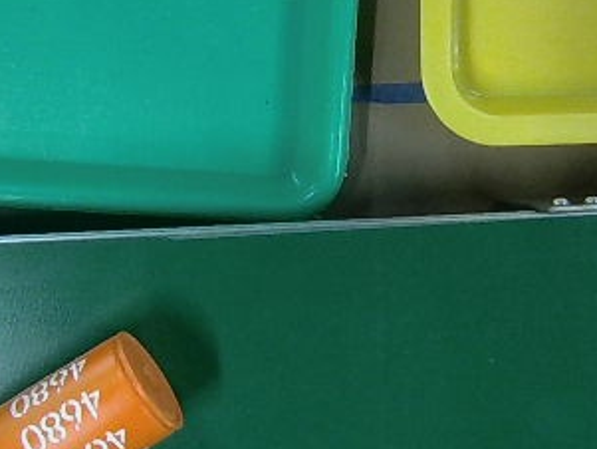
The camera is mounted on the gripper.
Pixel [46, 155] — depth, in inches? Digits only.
17.6
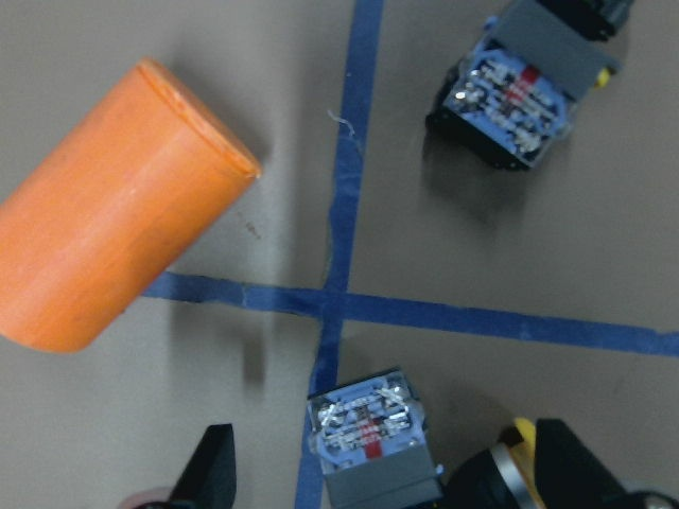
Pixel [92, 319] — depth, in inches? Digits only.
5.8
